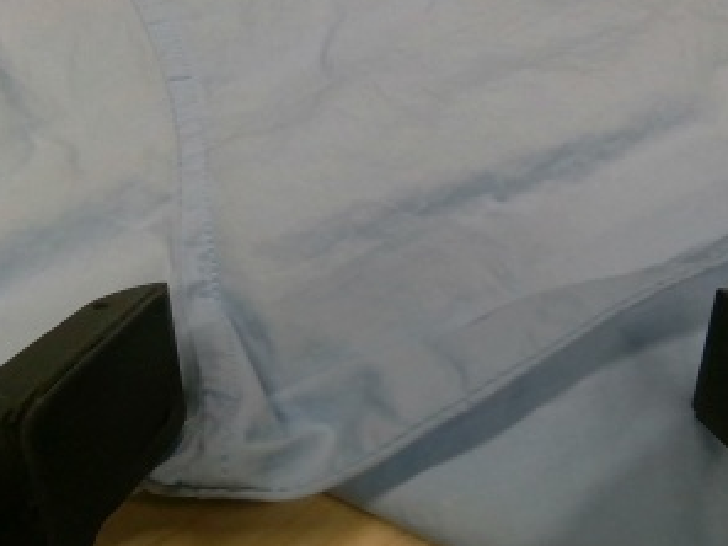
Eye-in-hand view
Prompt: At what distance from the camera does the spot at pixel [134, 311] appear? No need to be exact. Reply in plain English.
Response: Along the camera's viewing axis, the spot at pixel [134, 311] is 8 cm out.

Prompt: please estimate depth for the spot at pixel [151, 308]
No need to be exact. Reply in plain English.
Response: The spot at pixel [151, 308] is at a depth of 9 cm.

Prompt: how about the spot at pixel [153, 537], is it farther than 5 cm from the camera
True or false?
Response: true

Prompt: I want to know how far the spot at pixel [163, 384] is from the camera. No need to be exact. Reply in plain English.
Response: The distance between the lens and the spot at pixel [163, 384] is 9 cm.

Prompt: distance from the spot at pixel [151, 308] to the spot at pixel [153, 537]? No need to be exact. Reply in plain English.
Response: A straight line from the spot at pixel [151, 308] to the spot at pixel [153, 537] would be 5 cm long.

